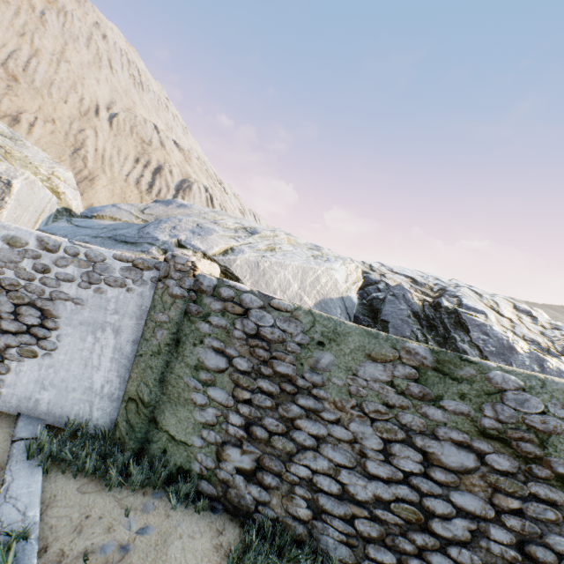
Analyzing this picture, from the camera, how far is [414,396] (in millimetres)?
3428

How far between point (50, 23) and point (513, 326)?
64651mm

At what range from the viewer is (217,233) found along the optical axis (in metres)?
7.24

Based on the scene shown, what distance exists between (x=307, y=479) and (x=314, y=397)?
3.36ft

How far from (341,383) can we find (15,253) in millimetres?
5564

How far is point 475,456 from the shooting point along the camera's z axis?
10.5 feet

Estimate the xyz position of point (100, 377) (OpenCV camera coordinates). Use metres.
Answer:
(-2.95, 1.55, 4.57)

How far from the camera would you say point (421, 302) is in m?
6.94

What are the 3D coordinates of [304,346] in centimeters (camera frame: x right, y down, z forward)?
(30, 88, 383)

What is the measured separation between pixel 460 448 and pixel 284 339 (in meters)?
2.41

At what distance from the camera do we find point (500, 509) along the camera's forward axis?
10.2 ft

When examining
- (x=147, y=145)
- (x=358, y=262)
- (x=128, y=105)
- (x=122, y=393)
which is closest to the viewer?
(x=122, y=393)

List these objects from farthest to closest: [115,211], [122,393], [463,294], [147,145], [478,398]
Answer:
[147,145] → [463,294] → [115,211] → [122,393] → [478,398]

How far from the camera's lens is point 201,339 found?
166 inches

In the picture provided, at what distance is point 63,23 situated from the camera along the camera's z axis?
43.5 metres

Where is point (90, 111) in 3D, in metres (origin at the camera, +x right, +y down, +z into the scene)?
(-23.64, -21.03, 34.78)

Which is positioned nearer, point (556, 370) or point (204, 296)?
point (204, 296)

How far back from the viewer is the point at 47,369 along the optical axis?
4586 mm

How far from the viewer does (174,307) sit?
14.1 feet

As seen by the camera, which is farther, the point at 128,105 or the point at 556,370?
the point at 128,105

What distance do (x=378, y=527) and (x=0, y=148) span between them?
13384 millimetres

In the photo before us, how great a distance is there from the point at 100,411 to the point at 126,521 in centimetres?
181

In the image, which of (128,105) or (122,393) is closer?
(122,393)
